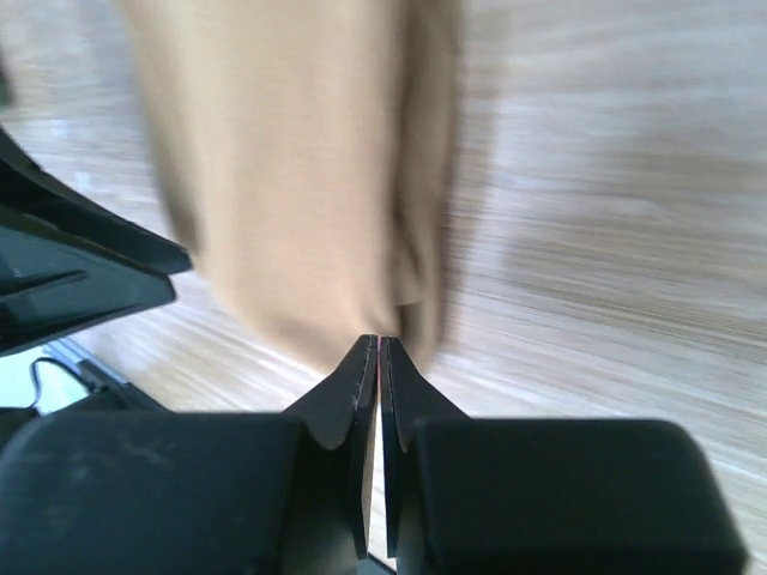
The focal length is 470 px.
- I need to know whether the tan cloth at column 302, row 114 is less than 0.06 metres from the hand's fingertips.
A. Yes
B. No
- B.
